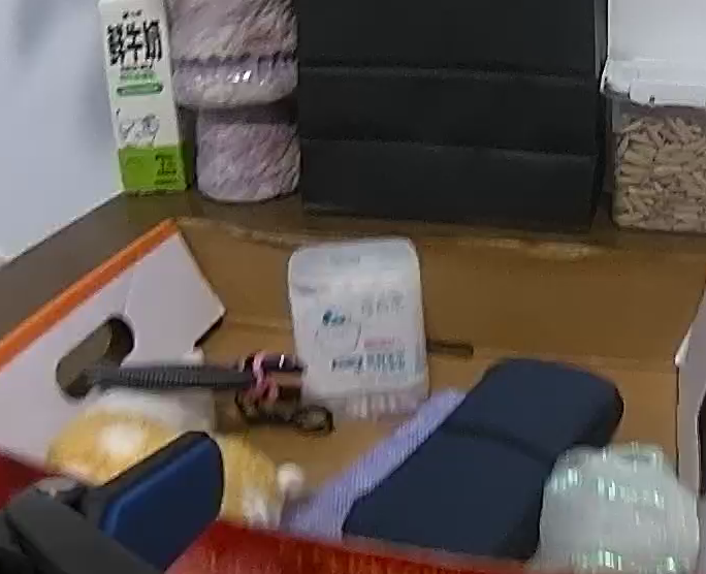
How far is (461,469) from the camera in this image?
0.30 m

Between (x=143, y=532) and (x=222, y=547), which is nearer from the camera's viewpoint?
(x=143, y=532)

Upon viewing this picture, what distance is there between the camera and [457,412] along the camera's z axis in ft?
1.13

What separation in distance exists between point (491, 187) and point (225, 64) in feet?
0.86

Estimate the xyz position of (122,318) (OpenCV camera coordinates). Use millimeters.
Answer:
(-133, 18, 426)

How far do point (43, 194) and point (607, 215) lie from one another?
0.74 meters

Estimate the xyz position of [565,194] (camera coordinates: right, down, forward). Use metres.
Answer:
(0.168, -0.074, 0.594)

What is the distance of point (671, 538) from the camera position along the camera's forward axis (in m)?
0.23

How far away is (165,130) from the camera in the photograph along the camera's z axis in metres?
0.75

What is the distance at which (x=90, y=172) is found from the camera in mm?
945

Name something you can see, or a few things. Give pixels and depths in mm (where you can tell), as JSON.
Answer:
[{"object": "snack jar", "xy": [671, 159], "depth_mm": 559}, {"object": "clear crumpled bottle", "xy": [614, 510]}, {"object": "yellow-white plush", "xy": [114, 438], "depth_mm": 303}, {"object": "black comb", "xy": [155, 376], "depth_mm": 350}, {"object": "white tissue pack", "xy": [356, 319], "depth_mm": 373}, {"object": "dark blue case", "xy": [485, 464], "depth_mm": 305}]

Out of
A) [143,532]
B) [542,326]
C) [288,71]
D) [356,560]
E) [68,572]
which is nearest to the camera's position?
[68,572]

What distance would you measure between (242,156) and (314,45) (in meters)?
0.13

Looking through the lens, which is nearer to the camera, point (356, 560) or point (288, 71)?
point (356, 560)

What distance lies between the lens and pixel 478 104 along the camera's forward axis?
1.961 feet

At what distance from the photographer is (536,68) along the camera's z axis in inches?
22.30

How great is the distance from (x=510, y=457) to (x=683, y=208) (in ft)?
1.19

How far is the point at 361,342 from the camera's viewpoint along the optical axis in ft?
1.24
